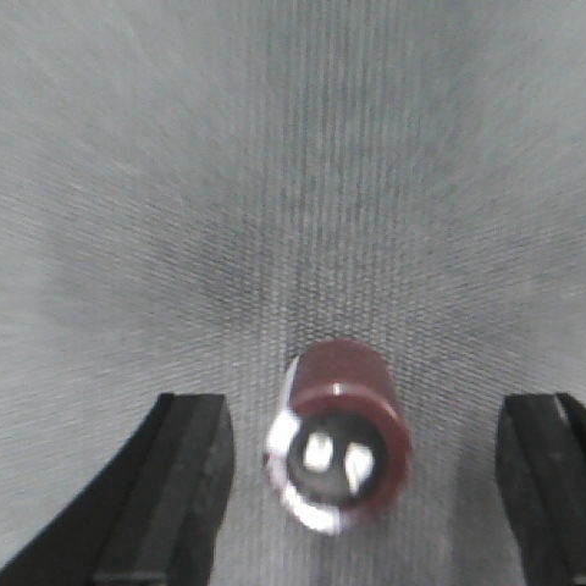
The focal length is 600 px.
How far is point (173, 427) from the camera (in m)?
0.097
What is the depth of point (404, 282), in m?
0.160
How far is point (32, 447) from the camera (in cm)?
15.9
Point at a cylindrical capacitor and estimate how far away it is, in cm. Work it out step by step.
Pixel: (337, 442)
Opposite edges: (266, 458), (401, 414)
Size in the image = √((401 − 266)² + (458 − 414)²) = 142 px
Actual size ≈ 2.5 cm
Distance from the camera = focal length × actual size / size in the image = 600 × 2.5 / 142 = 10.6 cm
